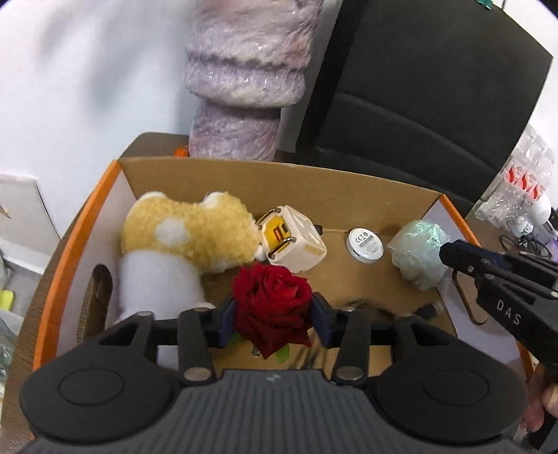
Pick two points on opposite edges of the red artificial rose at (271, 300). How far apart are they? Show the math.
Real span ~ 4.7 cm
Edges: (269, 264), (276, 350)
Span in pixels = sqrt((276 - 269)**2 + (350 - 264)**2) = 86 px
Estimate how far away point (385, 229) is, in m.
0.27
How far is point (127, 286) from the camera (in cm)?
12.7
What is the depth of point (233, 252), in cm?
17.3
